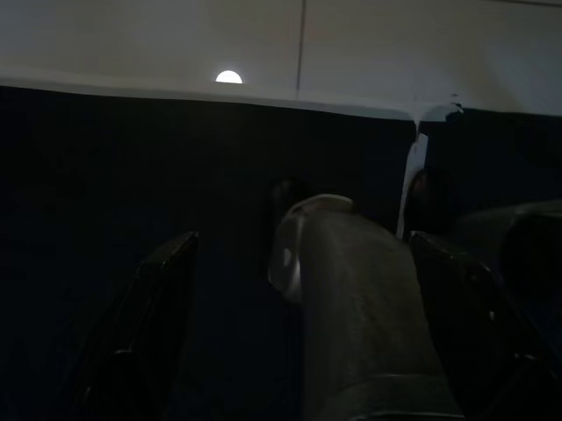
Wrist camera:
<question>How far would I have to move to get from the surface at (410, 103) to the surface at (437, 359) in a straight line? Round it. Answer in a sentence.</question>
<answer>The distance separating the surface at (410, 103) and the surface at (437, 359) is roughly 61 centimeters.</answer>
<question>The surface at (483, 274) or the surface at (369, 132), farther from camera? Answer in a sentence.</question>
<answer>Between the surface at (483, 274) and the surface at (369, 132), the greater distance from the camera belongs to the surface at (369, 132).</answer>
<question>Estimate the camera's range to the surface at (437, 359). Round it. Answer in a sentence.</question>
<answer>Judging by eye, the surface at (437, 359) is 10 centimeters from the camera.</answer>
